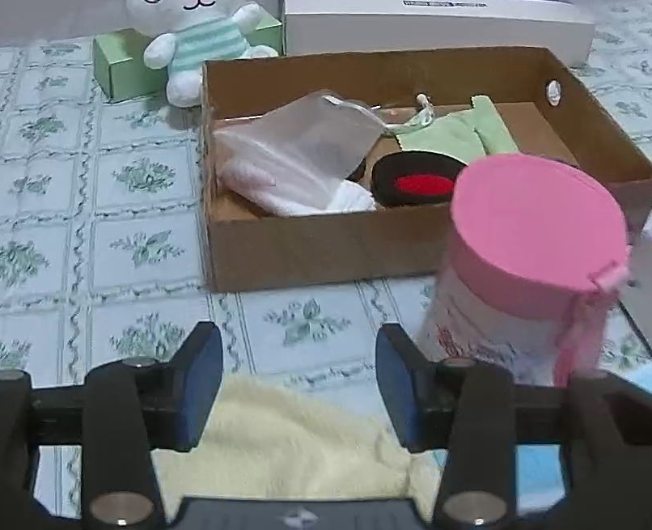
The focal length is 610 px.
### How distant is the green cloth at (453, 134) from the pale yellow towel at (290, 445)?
I get 33.3 cm.

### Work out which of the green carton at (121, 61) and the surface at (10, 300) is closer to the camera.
the surface at (10, 300)

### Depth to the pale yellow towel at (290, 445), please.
About 31.0 cm from the camera.

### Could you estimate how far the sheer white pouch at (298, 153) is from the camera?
The sheer white pouch at (298, 153) sits about 44.6 cm away.

